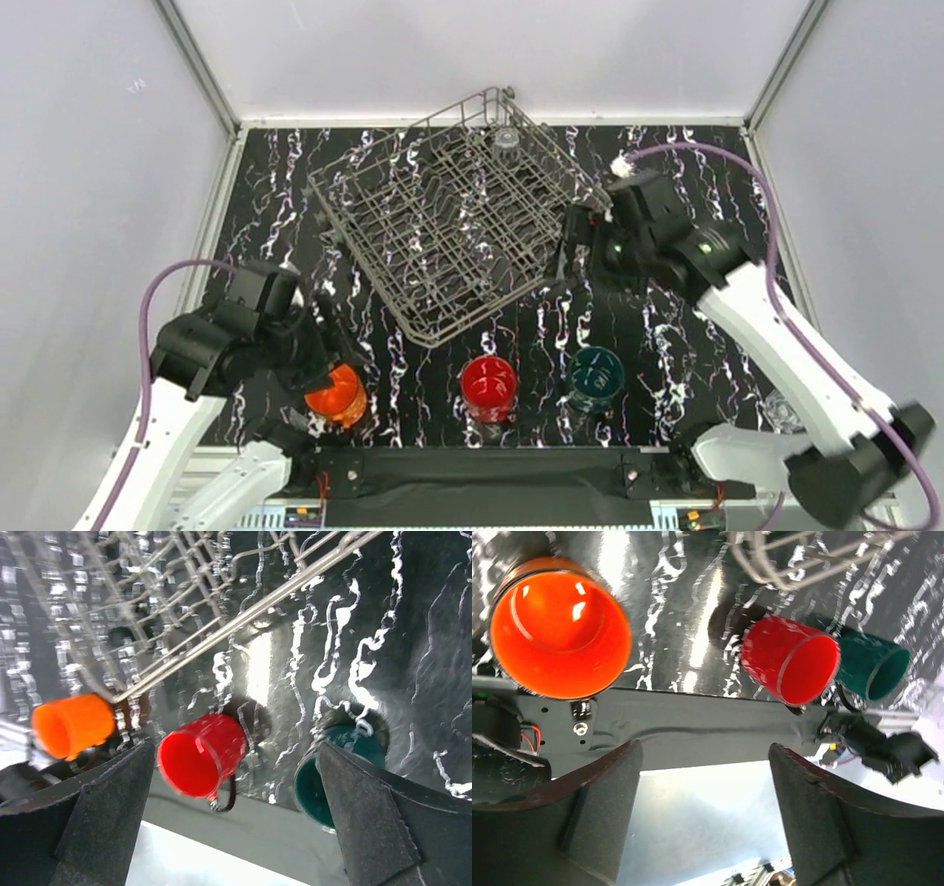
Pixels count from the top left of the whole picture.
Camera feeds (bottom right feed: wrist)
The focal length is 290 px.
Operator: 4 inches — is the orange cup @ (561, 626) closer than that to the camera?
Robot: No.
Operator: Need the closer of the point at (742, 716) and the point at (493, 642) to the camera.
Robot: The point at (493, 642).
Operator: Could you work out the distance between the point at (662, 815) and the orange cup @ (561, 626)? (in inches)
Robot: 13.2 inches.
Operator: From the camera's point of view, how much farther is the point at (662, 815) than the point at (474, 741)? (in inches)
Robot: 11.7 inches.
Operator: which one closer to camera, the point at (898, 734) or the point at (642, 793)?
Robot: The point at (642, 793).
